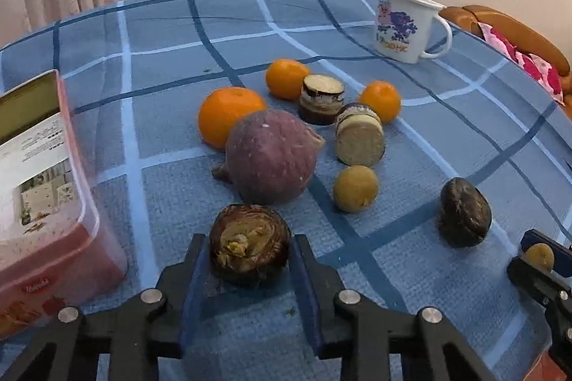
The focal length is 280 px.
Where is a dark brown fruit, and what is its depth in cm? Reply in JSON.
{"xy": [249, 251], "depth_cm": 11.5}
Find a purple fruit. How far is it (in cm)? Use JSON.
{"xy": [271, 157], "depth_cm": 13.0}
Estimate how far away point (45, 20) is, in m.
0.935
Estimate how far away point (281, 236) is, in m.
0.122
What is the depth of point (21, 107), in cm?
20.2
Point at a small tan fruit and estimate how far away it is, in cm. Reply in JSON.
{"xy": [356, 188], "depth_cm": 14.2}
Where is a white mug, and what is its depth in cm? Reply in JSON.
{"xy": [405, 25], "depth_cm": 28.9}
